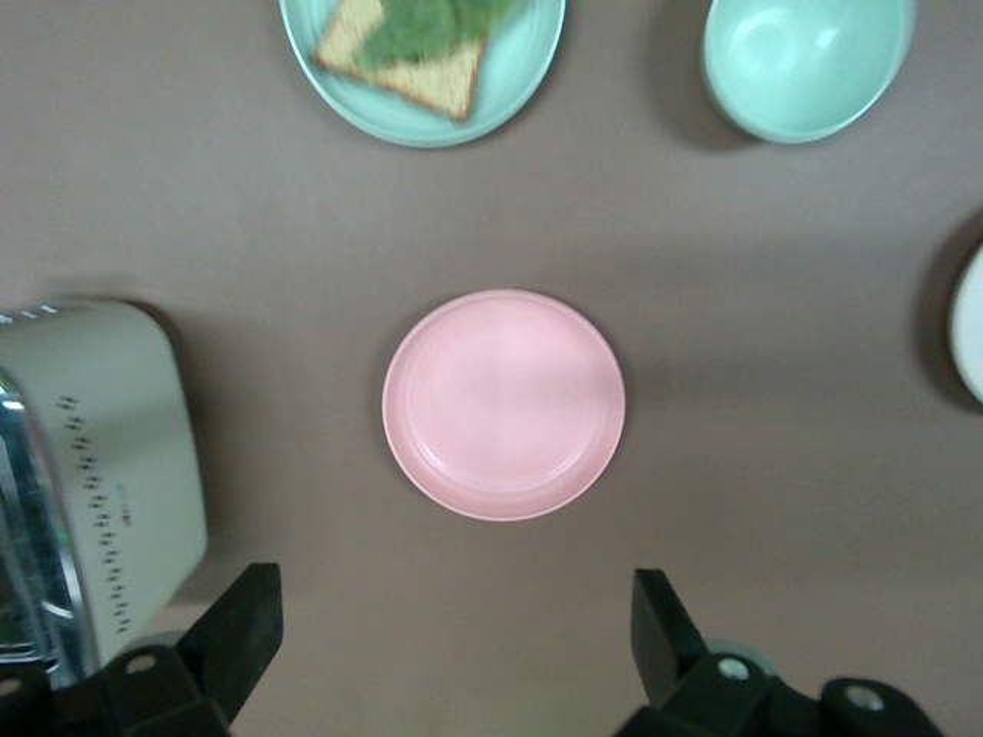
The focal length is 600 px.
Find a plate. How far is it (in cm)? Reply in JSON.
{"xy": [503, 395], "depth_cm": 50.6}
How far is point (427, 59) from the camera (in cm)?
42.0
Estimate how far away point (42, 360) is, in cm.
34.8
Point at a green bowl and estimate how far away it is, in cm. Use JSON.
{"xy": [793, 68], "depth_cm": 43.5}
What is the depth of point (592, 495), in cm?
53.5
